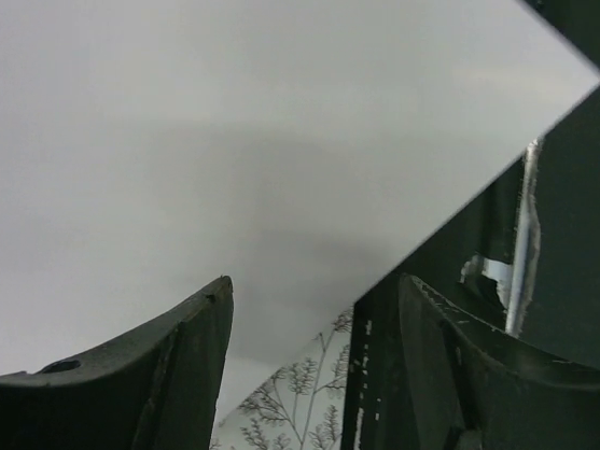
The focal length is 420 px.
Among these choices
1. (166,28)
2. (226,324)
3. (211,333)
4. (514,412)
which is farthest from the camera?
(166,28)

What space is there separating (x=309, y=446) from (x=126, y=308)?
11.7cm

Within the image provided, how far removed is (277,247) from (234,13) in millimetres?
115

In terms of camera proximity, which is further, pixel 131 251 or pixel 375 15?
pixel 131 251

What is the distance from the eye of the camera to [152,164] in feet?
0.716

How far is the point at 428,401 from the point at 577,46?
154mm

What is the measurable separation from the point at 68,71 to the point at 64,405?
224 mm

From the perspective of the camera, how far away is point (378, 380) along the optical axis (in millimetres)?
195

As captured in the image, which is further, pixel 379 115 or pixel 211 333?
pixel 379 115

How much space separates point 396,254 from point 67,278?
0.576 feet

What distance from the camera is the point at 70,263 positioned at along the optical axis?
0.759ft

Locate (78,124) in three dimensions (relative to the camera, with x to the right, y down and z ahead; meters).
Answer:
(-0.117, -0.053, 0.227)

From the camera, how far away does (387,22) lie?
18.9 centimetres

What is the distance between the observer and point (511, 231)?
0.175 metres

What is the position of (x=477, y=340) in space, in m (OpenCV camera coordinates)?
(0.038, 0.025, 0.088)

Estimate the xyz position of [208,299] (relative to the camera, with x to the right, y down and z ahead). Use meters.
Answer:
(-0.026, 0.021, 0.121)

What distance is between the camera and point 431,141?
18.6 cm

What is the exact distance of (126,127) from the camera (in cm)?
22.1

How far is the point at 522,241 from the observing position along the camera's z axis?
0.570 ft

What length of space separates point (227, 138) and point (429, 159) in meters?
0.096

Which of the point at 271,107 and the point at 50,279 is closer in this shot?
the point at 271,107

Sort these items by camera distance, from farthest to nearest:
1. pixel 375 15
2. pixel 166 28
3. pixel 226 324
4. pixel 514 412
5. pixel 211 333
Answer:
pixel 166 28, pixel 375 15, pixel 226 324, pixel 211 333, pixel 514 412

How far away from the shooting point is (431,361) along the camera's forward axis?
105 millimetres
